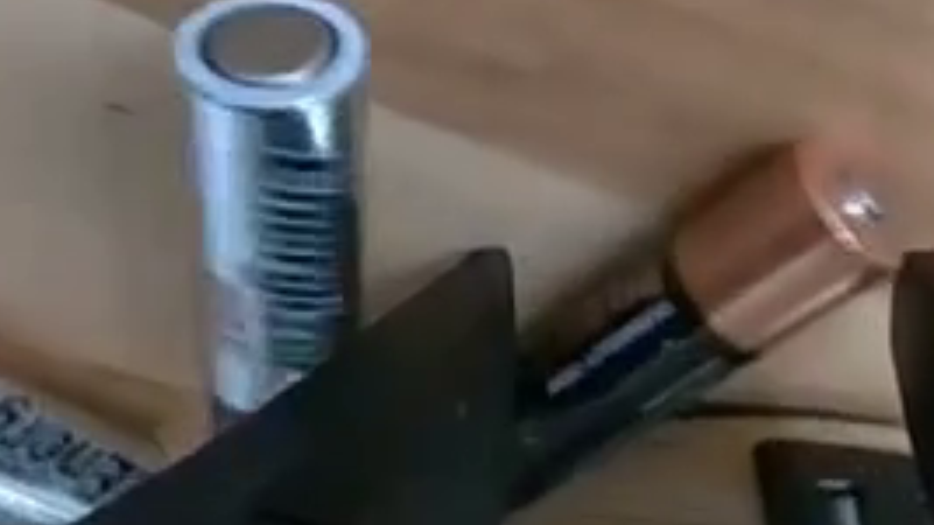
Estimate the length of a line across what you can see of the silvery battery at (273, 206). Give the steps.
Real size ≈ 1.2 cm
Endpoints: (200, 214), (357, 197)
Size in pixels = sqrt((357 - 200)^2 + (214 - 197)^2) = 158 px
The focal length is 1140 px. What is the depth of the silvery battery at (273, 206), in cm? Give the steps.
Depth = focal length * real size / size in pixels = 1140 * 1.2 / 158 = 8.7 cm
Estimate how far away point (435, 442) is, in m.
0.07
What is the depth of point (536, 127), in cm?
10.3
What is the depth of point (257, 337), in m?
0.10
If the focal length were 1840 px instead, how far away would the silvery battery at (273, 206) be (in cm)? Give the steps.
Depth = focal length * real size / size in pixels = 1840 * 1.2 / 158 = 14.0 cm
